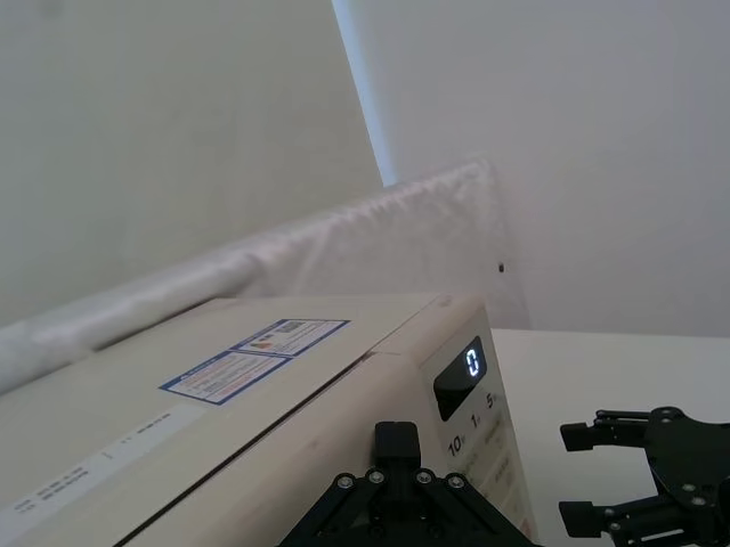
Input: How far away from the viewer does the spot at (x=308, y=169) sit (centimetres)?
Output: I'd say 74.4 cm.
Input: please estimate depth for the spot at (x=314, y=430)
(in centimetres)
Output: I'd say 16.6 cm.
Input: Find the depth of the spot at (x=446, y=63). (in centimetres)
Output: Roughly 77.9 cm from the viewpoint.
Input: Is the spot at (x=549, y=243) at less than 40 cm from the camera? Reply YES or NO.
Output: NO
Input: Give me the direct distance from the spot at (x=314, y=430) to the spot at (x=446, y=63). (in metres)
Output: They're about 0.759 m apart.
